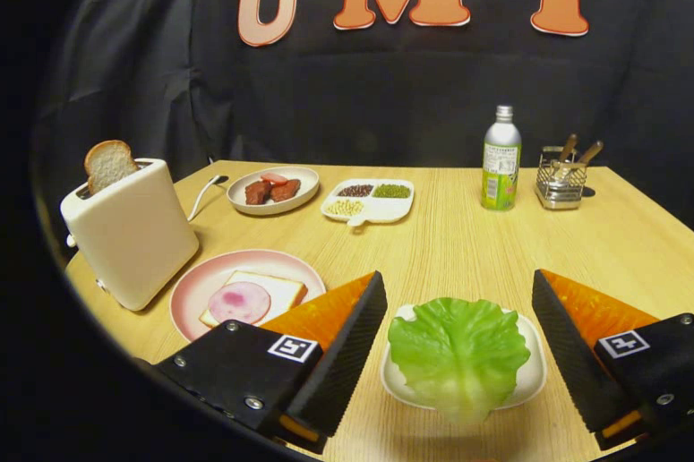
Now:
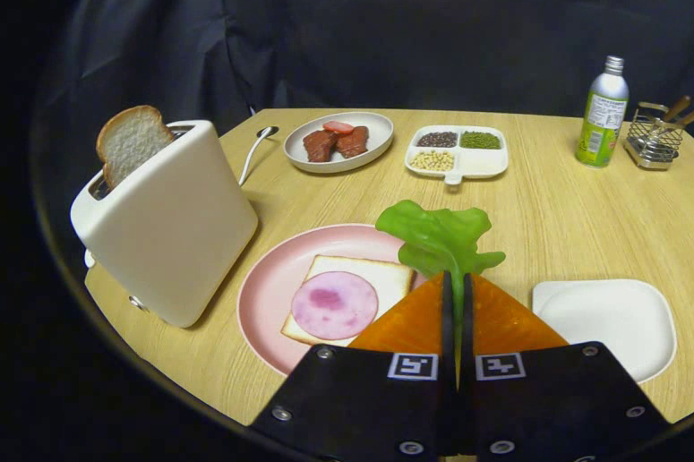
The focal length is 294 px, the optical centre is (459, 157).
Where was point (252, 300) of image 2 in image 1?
[182, 297]
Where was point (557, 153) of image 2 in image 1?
[463, 200]
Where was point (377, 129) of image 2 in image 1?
[307, 181]
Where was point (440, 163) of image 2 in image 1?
[351, 210]
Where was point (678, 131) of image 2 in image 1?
[584, 170]
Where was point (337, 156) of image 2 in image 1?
[269, 201]
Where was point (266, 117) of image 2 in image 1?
[219, 167]
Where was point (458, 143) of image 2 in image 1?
[372, 194]
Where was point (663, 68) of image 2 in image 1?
[582, 110]
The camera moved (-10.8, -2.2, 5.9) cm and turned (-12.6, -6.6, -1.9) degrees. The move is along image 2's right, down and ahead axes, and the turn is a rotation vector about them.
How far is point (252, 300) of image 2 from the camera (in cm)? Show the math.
In image 1: (182, 297)
Lens distortion: too large to triangulate
Depth ≈ 18.9 cm
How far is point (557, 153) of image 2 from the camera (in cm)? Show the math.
In image 1: (463, 200)
Lens distortion: too large to triangulate
Depth ≈ 53.5 cm
